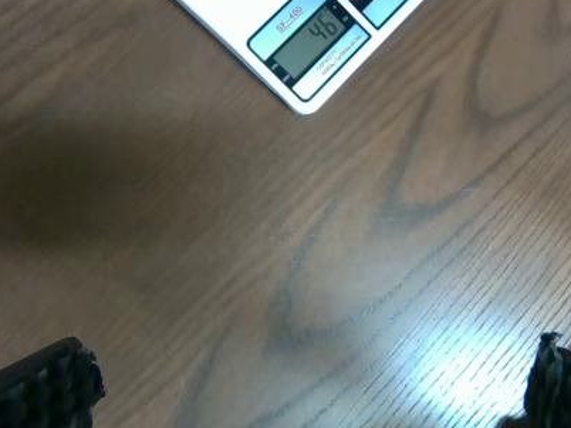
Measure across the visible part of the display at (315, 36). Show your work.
True size: about 5.0 cm
Endpoints: (284, 68), (335, 17)
Size in pixels = sqrt((335 - 284)^2 + (68 - 17)^2) = 72 px
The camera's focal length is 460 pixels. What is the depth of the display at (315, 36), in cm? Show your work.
Distance from the camera = focal length * true size / size in pixels = 460 * 5.0 / 72 = 31.9 cm
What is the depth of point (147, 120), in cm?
30.4
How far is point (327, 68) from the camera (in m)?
0.308
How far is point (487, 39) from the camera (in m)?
0.343
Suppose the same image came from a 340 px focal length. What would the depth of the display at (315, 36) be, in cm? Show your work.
Distance from the camera = focal length * true size / size in pixels = 340 * 5.0 / 72 = 23.6 cm
